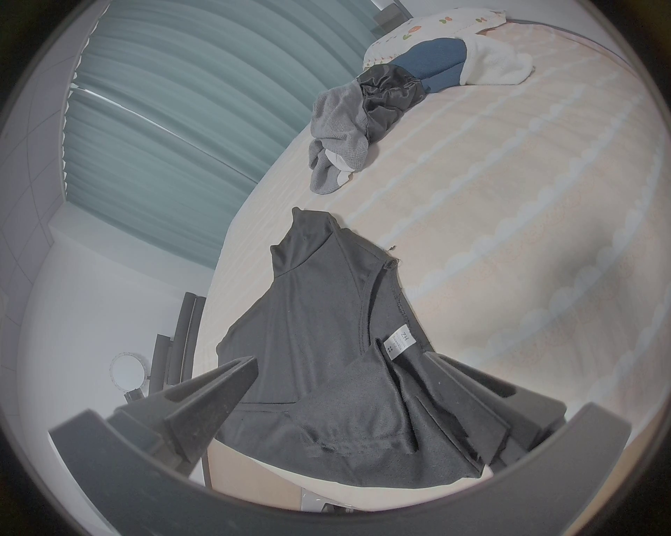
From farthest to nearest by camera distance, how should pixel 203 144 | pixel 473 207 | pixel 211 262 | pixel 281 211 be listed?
1. pixel 211 262
2. pixel 203 144
3. pixel 281 211
4. pixel 473 207

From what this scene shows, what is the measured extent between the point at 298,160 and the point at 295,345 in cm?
71.4

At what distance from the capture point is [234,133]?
1.136 m

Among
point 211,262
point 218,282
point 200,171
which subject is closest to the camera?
point 218,282

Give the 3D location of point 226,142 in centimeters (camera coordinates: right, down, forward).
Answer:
(-91.1, -105.5, 118.7)

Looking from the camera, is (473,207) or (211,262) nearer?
(473,207)

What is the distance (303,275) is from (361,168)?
22.3 cm

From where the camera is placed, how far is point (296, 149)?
0.818 metres

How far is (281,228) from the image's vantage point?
47.1 cm

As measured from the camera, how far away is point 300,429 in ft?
0.586

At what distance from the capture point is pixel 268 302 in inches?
14.11

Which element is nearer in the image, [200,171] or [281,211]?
[281,211]

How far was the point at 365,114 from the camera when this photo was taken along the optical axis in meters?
0.280

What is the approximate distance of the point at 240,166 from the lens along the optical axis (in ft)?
4.512

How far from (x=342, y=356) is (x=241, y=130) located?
5.607ft

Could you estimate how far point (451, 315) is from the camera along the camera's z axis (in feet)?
0.450

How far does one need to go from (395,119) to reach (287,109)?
1.276 metres

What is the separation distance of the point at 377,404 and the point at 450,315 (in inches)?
3.93

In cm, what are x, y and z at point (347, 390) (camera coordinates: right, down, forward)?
(1.3, 12.6, 16.5)

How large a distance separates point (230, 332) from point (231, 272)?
373mm

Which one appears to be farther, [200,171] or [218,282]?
[200,171]

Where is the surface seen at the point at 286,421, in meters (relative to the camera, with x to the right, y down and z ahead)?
(-0.068, 0.215, 0.204)

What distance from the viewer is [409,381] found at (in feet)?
0.434
